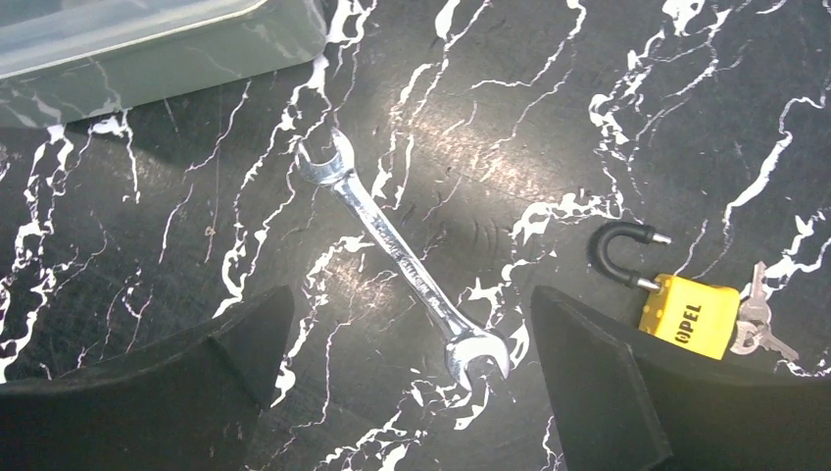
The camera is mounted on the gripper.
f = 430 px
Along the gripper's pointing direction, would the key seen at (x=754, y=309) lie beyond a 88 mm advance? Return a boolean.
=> false
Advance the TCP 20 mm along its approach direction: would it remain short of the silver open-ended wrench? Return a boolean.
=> true
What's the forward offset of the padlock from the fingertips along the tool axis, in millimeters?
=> roughly 30 mm
